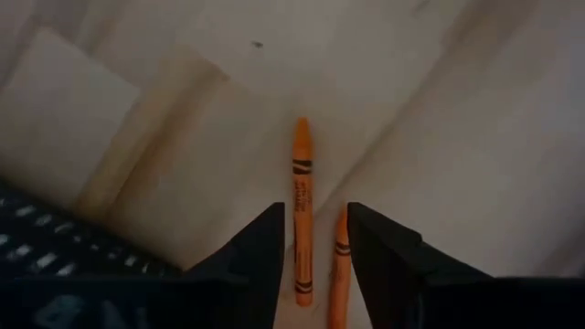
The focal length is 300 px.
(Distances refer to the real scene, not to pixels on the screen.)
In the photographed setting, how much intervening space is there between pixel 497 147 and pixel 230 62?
0.13 metres

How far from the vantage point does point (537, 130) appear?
5.53 inches

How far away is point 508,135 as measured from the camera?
5.51 inches

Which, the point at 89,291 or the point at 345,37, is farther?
the point at 345,37

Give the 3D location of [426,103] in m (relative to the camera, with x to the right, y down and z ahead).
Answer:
(0.059, -0.028, 0.132)

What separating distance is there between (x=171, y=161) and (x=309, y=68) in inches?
2.78

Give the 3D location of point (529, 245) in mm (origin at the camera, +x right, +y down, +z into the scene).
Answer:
(127, 42, 158)

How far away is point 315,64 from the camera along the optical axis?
0.12 m

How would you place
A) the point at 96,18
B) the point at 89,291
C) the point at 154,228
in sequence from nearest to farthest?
the point at 89,291, the point at 96,18, the point at 154,228

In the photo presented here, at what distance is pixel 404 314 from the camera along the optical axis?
0.07m

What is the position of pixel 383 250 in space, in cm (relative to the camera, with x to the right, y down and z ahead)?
(2.3, 2.1, 7.6)

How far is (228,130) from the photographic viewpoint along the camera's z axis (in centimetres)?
12.6

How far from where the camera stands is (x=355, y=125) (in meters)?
0.13

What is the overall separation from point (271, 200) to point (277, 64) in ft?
0.20

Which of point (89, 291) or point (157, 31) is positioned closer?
point (89, 291)

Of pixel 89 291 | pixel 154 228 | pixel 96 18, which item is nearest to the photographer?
pixel 89 291

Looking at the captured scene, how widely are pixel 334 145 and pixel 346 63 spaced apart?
0.04 meters

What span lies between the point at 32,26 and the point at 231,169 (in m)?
0.09

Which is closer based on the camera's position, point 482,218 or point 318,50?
point 318,50

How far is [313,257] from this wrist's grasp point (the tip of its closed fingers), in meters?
0.04

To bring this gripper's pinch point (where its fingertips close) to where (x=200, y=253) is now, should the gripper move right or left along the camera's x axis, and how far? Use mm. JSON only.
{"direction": "left", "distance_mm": 54}

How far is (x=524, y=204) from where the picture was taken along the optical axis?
151 millimetres

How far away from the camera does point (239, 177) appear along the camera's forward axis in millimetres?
132

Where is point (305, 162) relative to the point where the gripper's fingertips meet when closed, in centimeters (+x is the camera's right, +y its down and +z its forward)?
(-0.5, -2.1, 1.8)

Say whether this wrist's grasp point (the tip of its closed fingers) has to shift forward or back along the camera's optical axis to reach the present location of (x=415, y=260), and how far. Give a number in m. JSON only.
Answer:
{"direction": "back", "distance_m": 0.045}

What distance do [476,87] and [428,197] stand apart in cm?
5.5

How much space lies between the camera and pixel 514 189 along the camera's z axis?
0.15m
